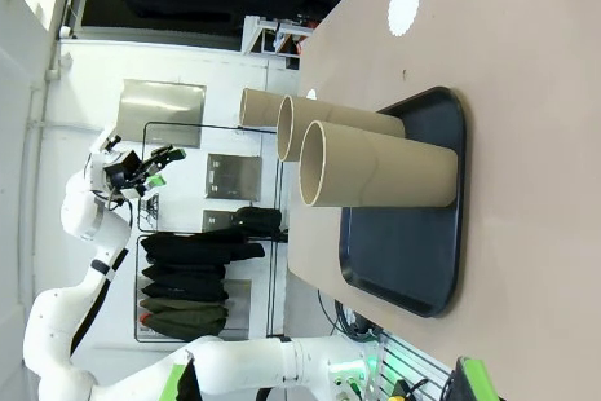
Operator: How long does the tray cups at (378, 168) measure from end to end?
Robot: Probably 17.3cm.
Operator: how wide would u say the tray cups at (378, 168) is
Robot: Something like 7.5cm.
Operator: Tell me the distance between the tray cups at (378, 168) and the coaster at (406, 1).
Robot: roughly 31.9cm
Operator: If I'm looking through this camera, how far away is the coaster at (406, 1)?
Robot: It's roughly 59.9cm from the lens.
